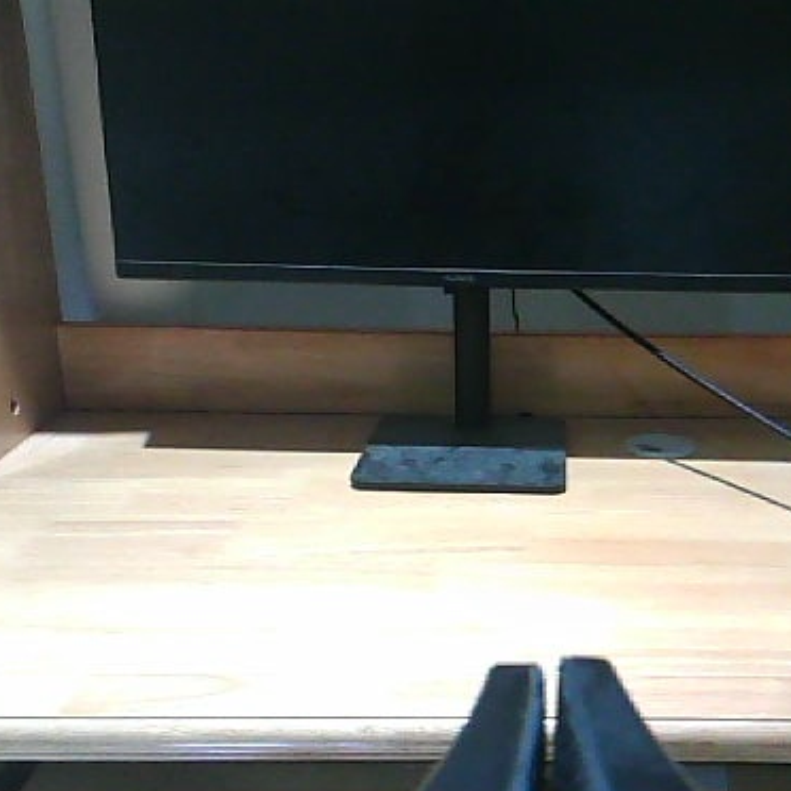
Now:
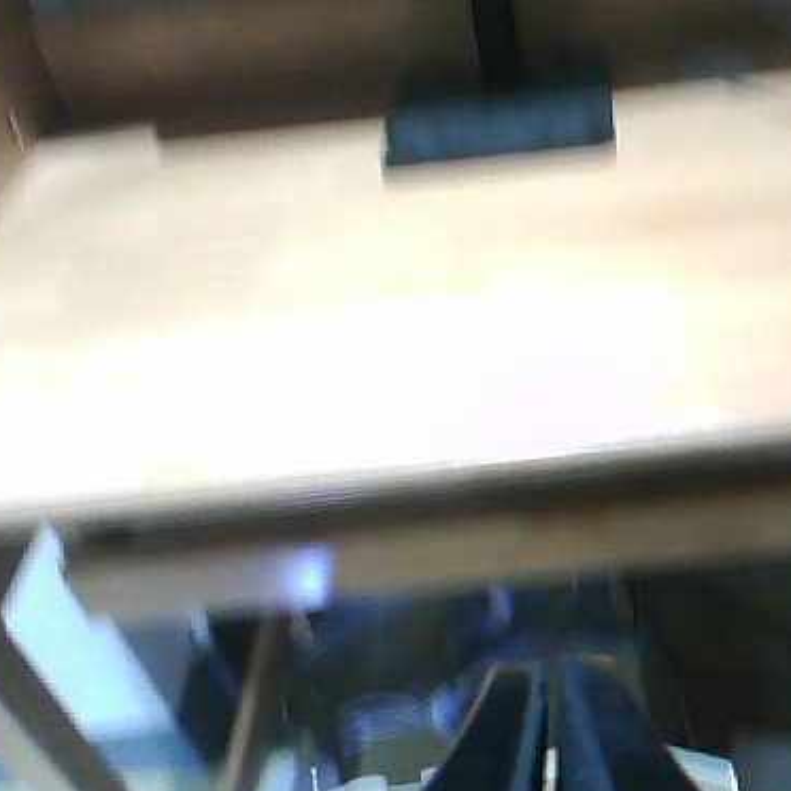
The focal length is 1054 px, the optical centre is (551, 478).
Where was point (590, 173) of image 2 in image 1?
[540, 513]
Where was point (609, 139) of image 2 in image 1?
[560, 491]
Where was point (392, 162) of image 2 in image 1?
[360, 486]
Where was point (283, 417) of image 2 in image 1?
[213, 676]
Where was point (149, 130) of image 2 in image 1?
[141, 435]
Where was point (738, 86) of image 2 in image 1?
[679, 464]
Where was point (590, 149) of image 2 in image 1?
[542, 497]
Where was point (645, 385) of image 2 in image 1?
hidden
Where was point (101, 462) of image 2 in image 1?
[17, 697]
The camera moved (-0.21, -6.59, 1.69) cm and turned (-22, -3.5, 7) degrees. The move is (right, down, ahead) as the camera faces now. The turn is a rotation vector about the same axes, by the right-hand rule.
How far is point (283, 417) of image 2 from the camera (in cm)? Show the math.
In image 1: (213, 676)
Lens distortion: small
Without the rotation = (213, 676) rotated by (22, 3.5, -7) degrees = (286, 303)
Disparity in y = 303 - 417 = -114 px
Pixels from centre = 303 - 478 = -175 px
Depth = (focal length × move down - pixels from centre × move ahead) / disparity = (1054 × (-6.59) - (-175) × 1.69) / (-114) = (-6945.86 - (-295.75)) / (-114) = -6650.11 / (-114) = 58.3 cm
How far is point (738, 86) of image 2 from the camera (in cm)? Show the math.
In image 1: (679, 464)
Lens distortion: small
Without the rotation = (679, 464) rotated by (22, 3.5, -7) degrees = (730, 12)
Disparity in y = 12 - 86 = -74 px
Pixels from centre = 12 - 478 = -466 px
Depth = (focal length × move down - pixels from centre × move ahead) / disparity = (1054 × (-6.59) - (-466) × 1.69) / (-74) = (-6945.86 - (-787.54)) / (-74) = -6158.32 / (-74) = 83.2 cm
